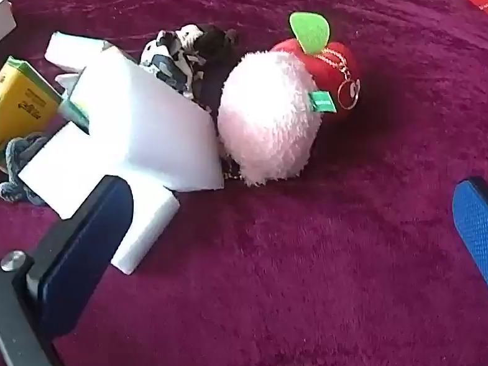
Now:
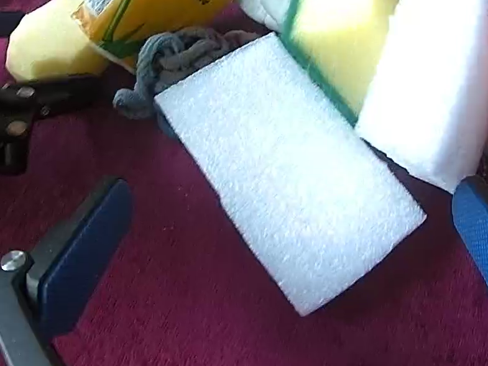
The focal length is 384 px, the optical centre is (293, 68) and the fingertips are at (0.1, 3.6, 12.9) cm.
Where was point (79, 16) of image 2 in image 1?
out of view
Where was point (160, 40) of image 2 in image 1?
[15, 143]
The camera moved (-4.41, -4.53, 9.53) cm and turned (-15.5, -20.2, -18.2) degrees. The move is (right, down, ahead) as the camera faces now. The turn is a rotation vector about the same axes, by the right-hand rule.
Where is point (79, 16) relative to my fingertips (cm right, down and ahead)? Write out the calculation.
In image 1: out of view, so can't triangulate
Depth by eye ≈ 15.1 cm
Right of the camera ≈ -9.6 cm
Down from the camera ≈ -2.3 cm
Offset = (right, down, depth) − fingertips = (-9.6, -2.3, 15.1) − (0.1, 3.6, 12.9) = (-9.7, -5.9, 2.2) cm
Between the fingers? no
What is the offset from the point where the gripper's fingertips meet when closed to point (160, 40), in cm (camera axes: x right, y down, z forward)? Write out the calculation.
In image 1: (15, 143)
Lens distortion: large, but it mostly cancels out here
With the camera's turn undone = (15, 143) rotated by (15.5, 20.2, 18.2) degrees = (190, -22)
Parallax in y = -22 − 40 = -62 px
Pixels from centre = -22 − 68 = -90 px
Depth = (focal length × move down − pixels from centre × move ahead) ÷ parallax = (384 × (-4.53) − (-90) × 9.53) ÷ (-62) = (-1739.52 − (-857.7)) ÷ (-62) = -881.82 ÷ (-62) = 14.2 cm
Right of the camera ≈ -5.2 cm
Down from the camera ≈ -1.1 cm
Offset = (right, down, depth) − fingertips = (-5.2, -1.1, 14.2) − (0.1, 3.6, 12.9) = (-5.3, -4.7, 1.3) cm
Between the fingers? no
